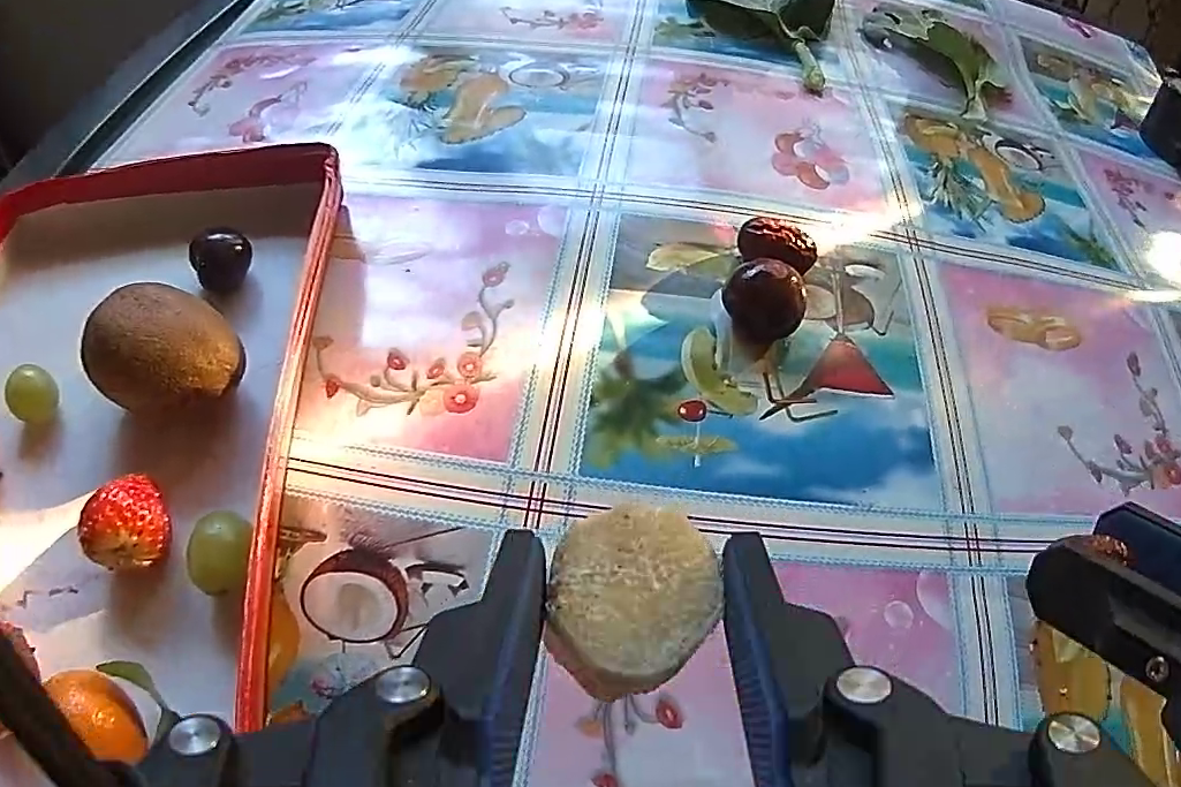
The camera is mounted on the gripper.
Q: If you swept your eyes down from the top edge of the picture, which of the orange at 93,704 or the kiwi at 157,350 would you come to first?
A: The kiwi
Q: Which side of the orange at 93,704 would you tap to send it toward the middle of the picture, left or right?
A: Left
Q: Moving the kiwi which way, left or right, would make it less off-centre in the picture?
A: Right
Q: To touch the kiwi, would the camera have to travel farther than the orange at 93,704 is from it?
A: Yes
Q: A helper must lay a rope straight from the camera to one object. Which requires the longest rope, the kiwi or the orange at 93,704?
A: The kiwi
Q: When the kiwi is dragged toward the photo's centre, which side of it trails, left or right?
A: Left
